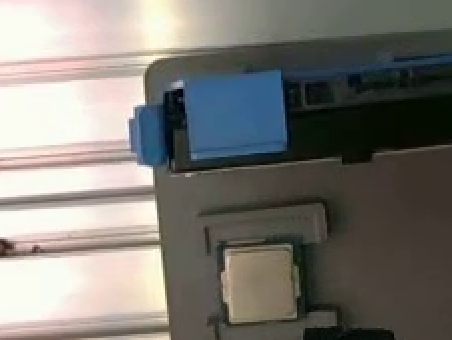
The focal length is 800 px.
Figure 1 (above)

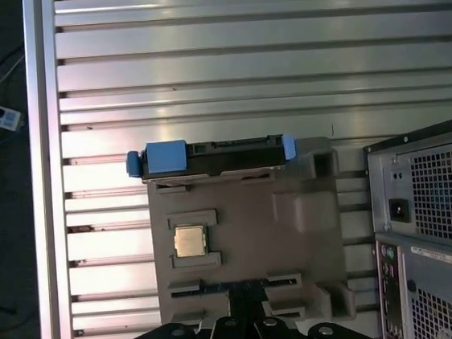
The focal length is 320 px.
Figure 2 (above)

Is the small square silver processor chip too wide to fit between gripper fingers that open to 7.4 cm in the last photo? no
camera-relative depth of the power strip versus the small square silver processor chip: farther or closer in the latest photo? farther
